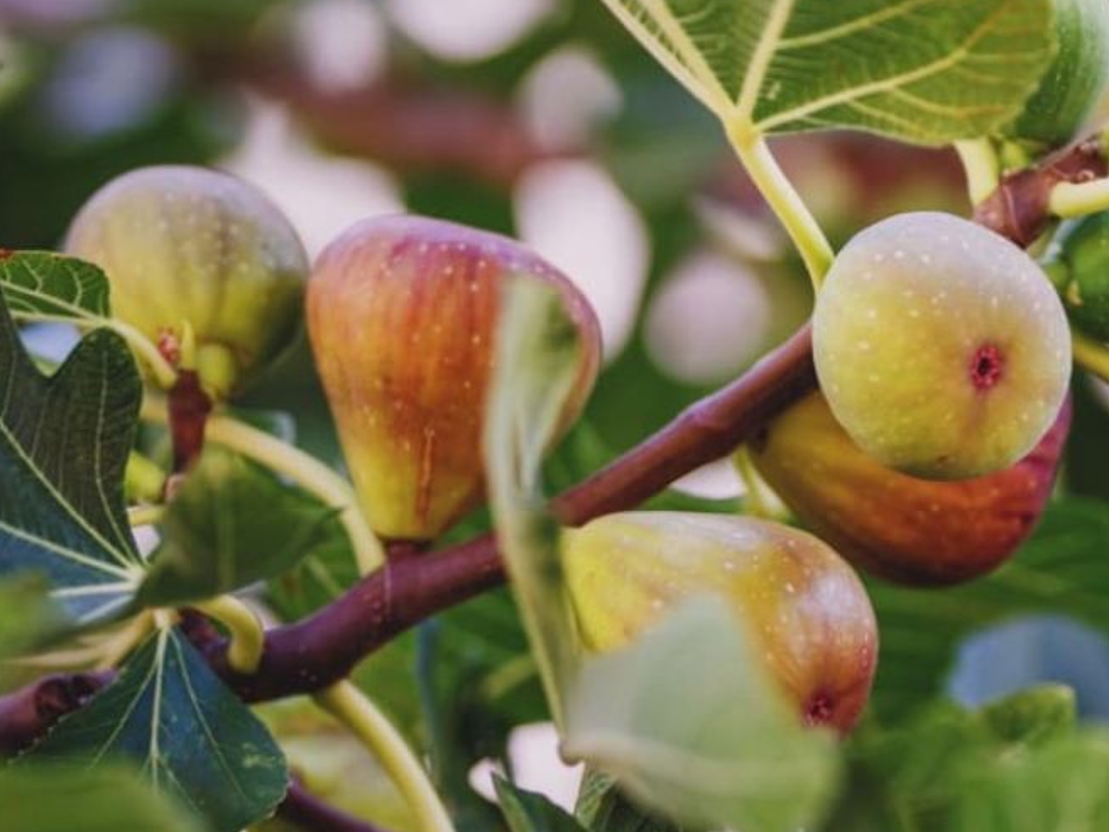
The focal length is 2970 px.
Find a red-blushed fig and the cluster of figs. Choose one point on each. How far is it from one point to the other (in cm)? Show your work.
Red-blushed fig: pixel (423, 357), depth ≈ 47.9 cm
Cluster of figs: pixel (837, 457), depth ≈ 48.6 cm
Difference across the image ≈ 6.9 cm
Depth difference = 48.6 - 47.9 = 0.7 cm
Straight-line distance = sqrt(difference across the image^2 + depth difference^2) = sqrt(6.9^2 + 0.7^2) = 6.9 cm
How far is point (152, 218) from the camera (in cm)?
50.7
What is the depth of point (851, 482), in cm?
48.8
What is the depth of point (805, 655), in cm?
44.5
